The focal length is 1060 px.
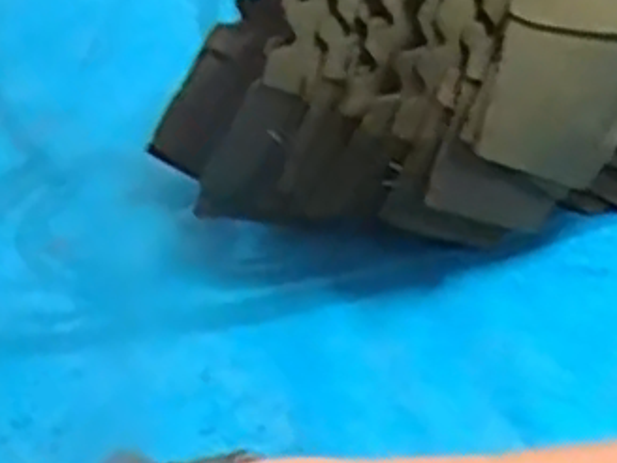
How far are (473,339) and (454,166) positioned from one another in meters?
0.08

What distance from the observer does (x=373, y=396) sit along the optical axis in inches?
18.61

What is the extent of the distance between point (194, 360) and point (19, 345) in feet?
0.32

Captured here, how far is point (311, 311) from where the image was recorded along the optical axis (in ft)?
1.76

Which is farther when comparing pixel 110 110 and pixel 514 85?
pixel 110 110

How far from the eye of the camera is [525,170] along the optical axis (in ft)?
1.67

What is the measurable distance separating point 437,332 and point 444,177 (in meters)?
0.07

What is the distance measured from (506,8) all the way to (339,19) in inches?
3.35

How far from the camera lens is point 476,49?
19.77 inches

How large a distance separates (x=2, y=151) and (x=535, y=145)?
1.143 ft

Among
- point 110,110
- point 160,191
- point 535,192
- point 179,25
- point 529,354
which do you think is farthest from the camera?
point 179,25

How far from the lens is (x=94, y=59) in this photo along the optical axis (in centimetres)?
75.4

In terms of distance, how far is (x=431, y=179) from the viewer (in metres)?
0.50

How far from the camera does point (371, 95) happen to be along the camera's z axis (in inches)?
20.15

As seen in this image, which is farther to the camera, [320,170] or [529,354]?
[320,170]

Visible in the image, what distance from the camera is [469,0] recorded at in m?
0.51

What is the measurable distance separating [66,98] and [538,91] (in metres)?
0.35

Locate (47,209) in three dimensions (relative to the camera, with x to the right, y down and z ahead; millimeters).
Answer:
(-158, -13, 648)

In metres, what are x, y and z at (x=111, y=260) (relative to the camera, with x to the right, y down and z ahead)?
(-0.111, 0.017, 0.603)

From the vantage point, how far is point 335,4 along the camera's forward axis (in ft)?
1.76

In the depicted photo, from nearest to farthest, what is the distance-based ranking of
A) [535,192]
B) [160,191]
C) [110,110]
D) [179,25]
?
[535,192]
[160,191]
[110,110]
[179,25]

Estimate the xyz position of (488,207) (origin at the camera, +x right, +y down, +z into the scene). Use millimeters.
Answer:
(89, -12, 524)
